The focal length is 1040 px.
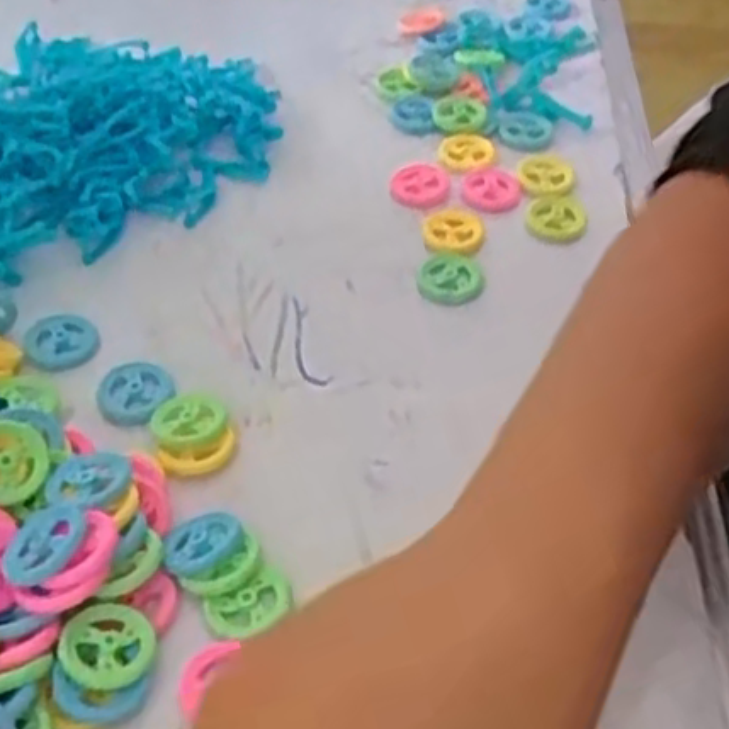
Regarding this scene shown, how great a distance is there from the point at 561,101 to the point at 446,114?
7.3 cm

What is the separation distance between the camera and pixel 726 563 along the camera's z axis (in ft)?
1.082

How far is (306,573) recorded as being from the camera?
1.236 feet

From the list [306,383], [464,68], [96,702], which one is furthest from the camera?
[464,68]

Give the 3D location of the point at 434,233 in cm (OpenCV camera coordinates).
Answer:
(3.4, -6.3, 50.1)

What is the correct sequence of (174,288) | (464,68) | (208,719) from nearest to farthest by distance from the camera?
(208,719), (174,288), (464,68)

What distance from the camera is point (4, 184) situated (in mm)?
485

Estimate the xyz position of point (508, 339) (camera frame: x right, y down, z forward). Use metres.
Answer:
(0.063, -0.011, 0.452)

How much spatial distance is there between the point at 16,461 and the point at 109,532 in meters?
0.050

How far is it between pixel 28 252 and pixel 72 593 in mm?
196

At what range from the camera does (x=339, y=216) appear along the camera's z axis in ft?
1.706

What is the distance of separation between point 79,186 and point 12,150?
0.034 meters

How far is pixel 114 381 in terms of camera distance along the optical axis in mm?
438

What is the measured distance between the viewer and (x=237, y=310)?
1.548 feet

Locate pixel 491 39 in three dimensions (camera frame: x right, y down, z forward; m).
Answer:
(0.077, -0.197, 0.622)

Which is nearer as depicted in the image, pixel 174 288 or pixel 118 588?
pixel 118 588

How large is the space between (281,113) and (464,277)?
6.47 inches

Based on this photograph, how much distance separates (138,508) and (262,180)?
222 millimetres

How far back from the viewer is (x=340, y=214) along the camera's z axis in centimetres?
52.0

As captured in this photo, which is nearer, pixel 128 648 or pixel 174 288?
pixel 128 648

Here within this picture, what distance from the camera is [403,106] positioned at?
0.581 metres

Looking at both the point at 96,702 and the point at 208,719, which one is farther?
the point at 96,702

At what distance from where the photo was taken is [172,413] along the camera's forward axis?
420 millimetres
